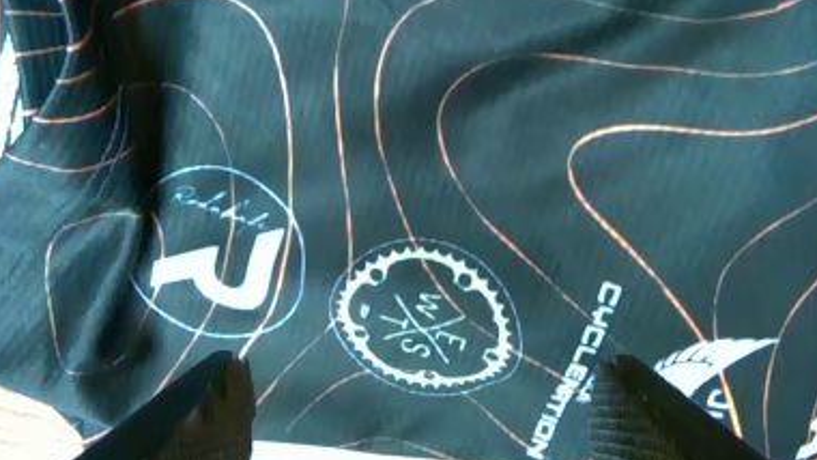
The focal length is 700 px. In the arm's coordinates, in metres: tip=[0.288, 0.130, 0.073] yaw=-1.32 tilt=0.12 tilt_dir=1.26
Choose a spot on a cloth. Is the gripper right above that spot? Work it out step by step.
Cloth: pixel (452, 69)
Going straight down, the gripper lands at: (450, 194)
Error right in the picture ≈ 0.000 m
Error up in the picture ≈ 0.027 m
Picture right, in the arm's axes = (cos(yaw), sin(yaw)) = (cos(-1.32), sin(-1.32)) = (0.248, -0.969)
Picture up, in the arm's axes = (-sin(yaw), cos(yaw)) = (0.969, 0.248)
Move = error right × picture right + error up × picture up = 0.000 × (0.248, -0.969) + 0.027 × (0.969, 0.248) = (0.026, 0.007) m
New position = tip + move = (0.288, 0.130) + (0.026, 0.007) = (0.314, 0.137) m
Distance to move = √(0.026² + 0.007²) = 0.027 m
Lined up (within 0.02 m)? 0.027 ≥ 0.02, so no
